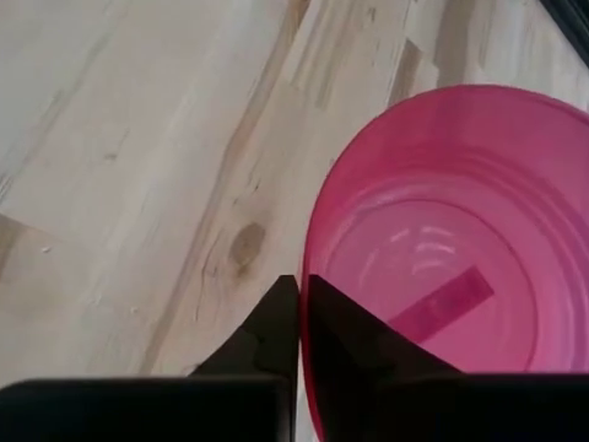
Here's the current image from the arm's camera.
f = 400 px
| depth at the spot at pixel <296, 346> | 6.8cm |
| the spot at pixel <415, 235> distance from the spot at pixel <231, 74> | 14.4cm |
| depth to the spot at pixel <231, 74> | 22.6cm |
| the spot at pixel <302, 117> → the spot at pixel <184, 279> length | 12.6cm |
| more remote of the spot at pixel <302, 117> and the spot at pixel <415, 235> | the spot at pixel <302, 117> |
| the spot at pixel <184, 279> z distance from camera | 19.5cm |
